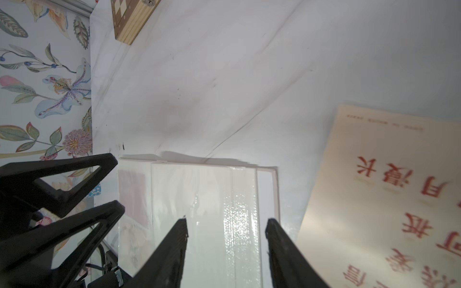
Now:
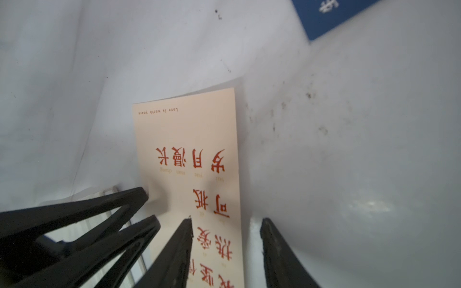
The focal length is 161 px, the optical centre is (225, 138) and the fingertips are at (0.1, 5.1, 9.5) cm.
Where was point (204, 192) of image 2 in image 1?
[427, 222]
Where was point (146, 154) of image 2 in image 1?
[338, 156]
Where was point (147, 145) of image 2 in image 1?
[344, 149]
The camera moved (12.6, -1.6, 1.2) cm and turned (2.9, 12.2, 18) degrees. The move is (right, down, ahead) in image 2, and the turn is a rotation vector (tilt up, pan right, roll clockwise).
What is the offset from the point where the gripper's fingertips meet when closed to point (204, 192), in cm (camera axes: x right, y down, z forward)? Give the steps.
In image 1: (427, 222)
Lens distortion: small
Without the rotation = (427, 222) rotated by (-2.9, -12.2, -18) degrees = (372, 164)
Parallax in x = 372 - 204 = 168 px
Pixels from centre = 372 - 225 = 147 px
Depth = (focal length * move right - pixels from centre * move ahead) / parallax = (161 * 12.6 - 147 * 1.2) / 168 = (2028.6 - 176.4) / 168 = 1852.2 / 168 = 11.0 cm
Right of the camera ~ -1.4 cm
Down from the camera ~ 3.5 cm
From the fingertips = (right, down, depth) - fingertips = (-1.4, 3.5, 11.0) - (0.1, 5.1, 9.5) = (-1.5, -1.6, 1.5) cm
Is that point where the fingertips would close? no
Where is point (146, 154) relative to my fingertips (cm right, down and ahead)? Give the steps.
In image 1: (338, 156)
Lens distortion: small
Without the rotation = (338, 156) rotated by (-2.9, -12.2, -18) degrees = (295, 135)
Parallax in x = 295 - 146 = 149 px
Pixels from centre = 295 - 225 = 70 px
Depth = (focal length * move right - pixels from centre * move ahead) / parallax = (161 * 12.6 - 70 * 1.2) / 149 = (2028.6 - 84) / 149 = 1944.6 / 149 = 13.1 cm
Right of the camera = (x - centre x) * depth / focal length = (146 - 225) * 13.1 / 161 = -6.4 cm
Down from the camera = (y - centre y) * depth / focal length = (154 - 138) * 13.1 / 161 = 1.3 cm
From the fingertips = (right, down, depth) - fingertips = (-6.4, 1.3, 13.1) - (0.1, 5.1, 9.5) = (-6.5, -3.8, 3.6) cm
Is that point where the fingertips would close? no
